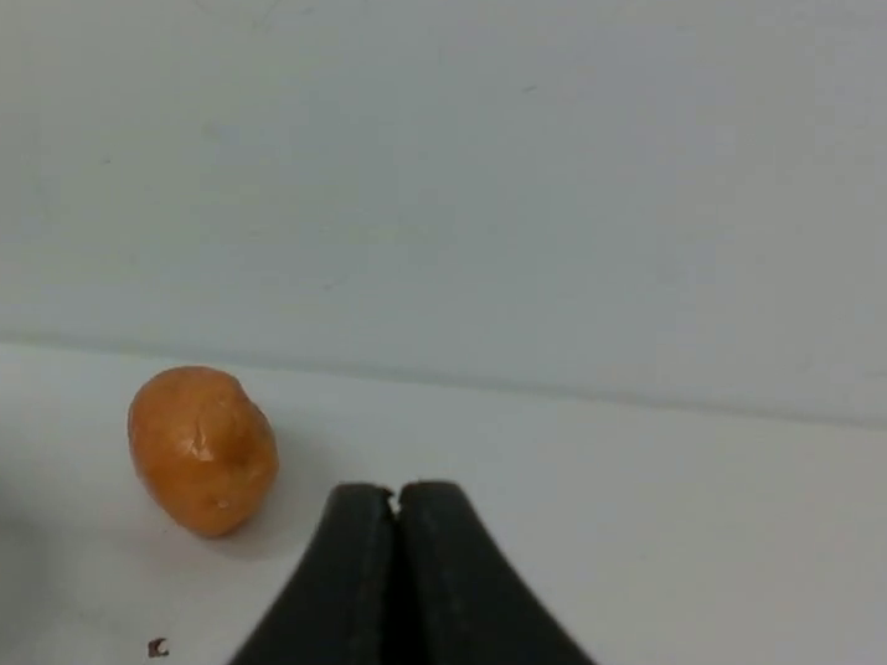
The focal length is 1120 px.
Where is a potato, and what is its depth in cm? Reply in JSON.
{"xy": [204, 448], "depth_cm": 46.7}
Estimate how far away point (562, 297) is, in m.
0.582
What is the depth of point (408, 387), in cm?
61.5
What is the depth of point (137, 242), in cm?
61.6
